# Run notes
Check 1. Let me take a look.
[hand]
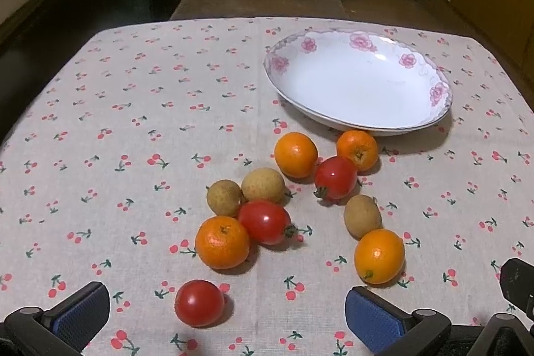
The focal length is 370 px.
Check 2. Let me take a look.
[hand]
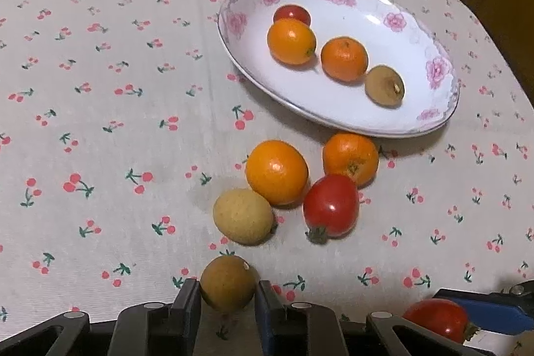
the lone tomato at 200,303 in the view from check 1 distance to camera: 20.3 cm
